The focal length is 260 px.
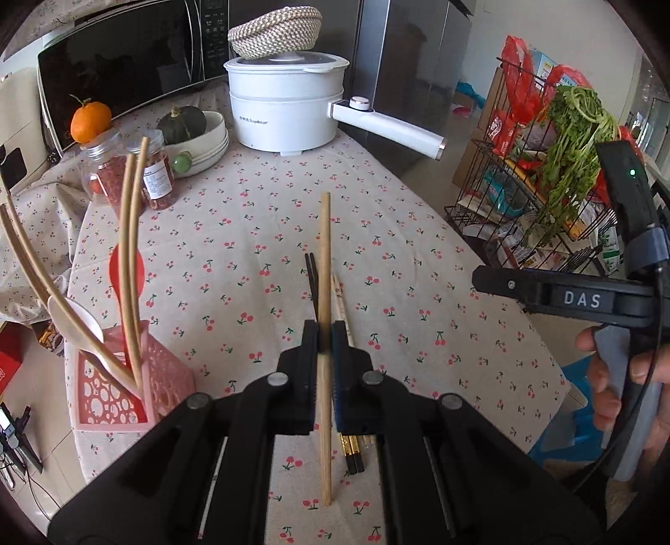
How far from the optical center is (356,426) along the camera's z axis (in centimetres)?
6.5

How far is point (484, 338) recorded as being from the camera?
24.9cm

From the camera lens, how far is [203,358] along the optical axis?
22.5 cm

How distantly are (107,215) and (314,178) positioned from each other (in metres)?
0.378

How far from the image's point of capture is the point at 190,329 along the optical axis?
0.241 metres

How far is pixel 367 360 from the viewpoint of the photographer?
0.089 m

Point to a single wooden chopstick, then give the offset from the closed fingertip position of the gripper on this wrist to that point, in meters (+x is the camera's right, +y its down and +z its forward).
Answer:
[325,268], offset (0.001, -0.032, 0.017)

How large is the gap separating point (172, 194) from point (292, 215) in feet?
0.649

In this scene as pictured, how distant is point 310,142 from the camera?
1.439ft

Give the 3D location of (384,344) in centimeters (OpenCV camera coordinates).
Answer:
(6.2, 8.2, 24.9)

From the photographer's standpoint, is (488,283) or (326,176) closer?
(488,283)

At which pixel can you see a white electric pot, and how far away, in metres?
[289, 105], 0.361 metres

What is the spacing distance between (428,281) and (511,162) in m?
0.282

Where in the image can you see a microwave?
(126, 55)

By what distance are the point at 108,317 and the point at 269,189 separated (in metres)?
0.302

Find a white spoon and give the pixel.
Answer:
[80,319]

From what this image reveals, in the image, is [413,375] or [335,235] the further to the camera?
[335,235]

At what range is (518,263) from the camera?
0.363 meters

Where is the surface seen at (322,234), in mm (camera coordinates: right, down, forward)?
(-1, -18, 157)

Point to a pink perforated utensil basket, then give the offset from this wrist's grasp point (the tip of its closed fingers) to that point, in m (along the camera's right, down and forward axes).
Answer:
(126, 390), offset (-0.157, 0.066, 0.011)

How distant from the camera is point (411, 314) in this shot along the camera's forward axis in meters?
0.273

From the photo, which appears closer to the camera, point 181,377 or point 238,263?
point 181,377

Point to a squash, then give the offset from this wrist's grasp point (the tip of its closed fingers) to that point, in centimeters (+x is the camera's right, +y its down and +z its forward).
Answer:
(189, 130), offset (-22.7, -25.9, 22.0)
